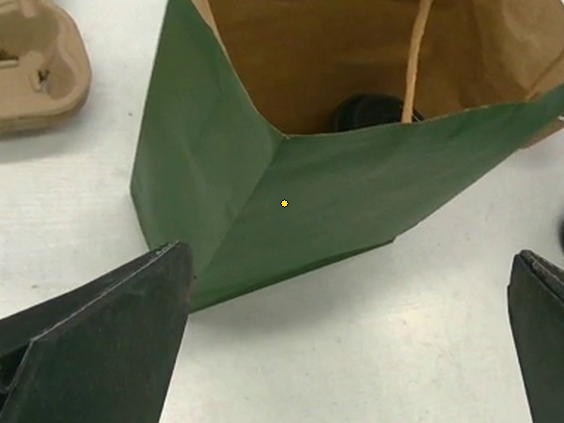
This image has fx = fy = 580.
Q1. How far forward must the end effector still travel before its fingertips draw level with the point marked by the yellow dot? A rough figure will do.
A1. 10 cm

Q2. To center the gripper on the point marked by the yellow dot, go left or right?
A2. Left

